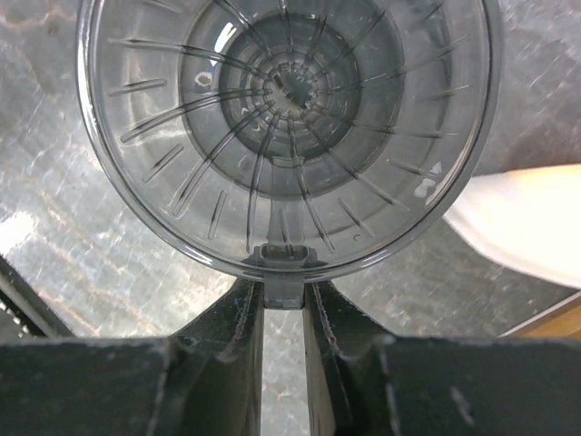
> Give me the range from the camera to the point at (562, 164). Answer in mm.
291 mm
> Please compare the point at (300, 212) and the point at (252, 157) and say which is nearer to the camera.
the point at (300, 212)
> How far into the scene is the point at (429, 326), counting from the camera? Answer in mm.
330 mm
